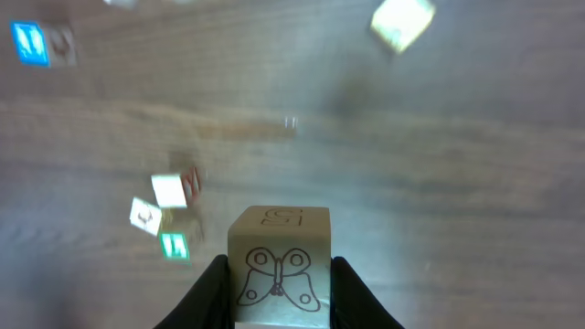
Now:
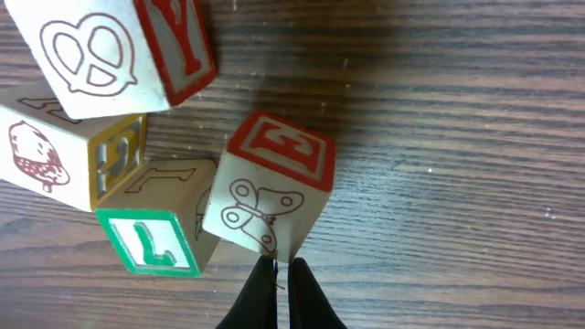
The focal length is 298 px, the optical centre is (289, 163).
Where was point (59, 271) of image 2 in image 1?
[123, 268]
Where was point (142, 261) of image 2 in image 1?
[170, 252]
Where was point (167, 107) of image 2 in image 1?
[186, 205]
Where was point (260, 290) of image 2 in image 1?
on the gripper
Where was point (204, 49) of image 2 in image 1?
[198, 186]
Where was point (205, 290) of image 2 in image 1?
[190, 277]
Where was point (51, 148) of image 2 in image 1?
[151, 213]
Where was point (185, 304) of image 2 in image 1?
[180, 286]
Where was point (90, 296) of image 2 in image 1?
[134, 283]
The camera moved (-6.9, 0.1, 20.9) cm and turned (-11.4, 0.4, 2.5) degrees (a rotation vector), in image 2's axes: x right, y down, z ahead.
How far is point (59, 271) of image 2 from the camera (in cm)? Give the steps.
Same point in image 1: (123, 268)
Lens distortion: small
With the camera's turn undone = (123, 268) rotated by (11.4, -0.4, -2.5) degrees = (132, 212)
Parallax in x = 132 - 59 = 73 px
Pixels from centre = 132 - 289 = -157 px
Depth = (focal length * move right - pixels from centre * move ahead) / parallax = (298 * (-6.9) - (-157) * 20.9) / 73 = (-2056.2 - (-3281.3)) / 73 = 1225.1 / 73 = 16.8 cm
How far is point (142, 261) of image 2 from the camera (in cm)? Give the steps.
Same point in image 1: (170, 252)
Lens distortion: small
With the camera's turn undone = (170, 252) rotated by (11.4, -0.4, -2.5) degrees = (175, 195)
Parallax in y = 195 - 261 = -66 px
Pixels from centre = 195 - 163 = 32 px
Depth = (focal length * move down - pixels from centre * move ahead) / parallax = (298 * 0.1 - 32 * 20.9) / (-66) = (29.8 - 668.8) / (-66) = -639 / (-66) = 9.7 cm
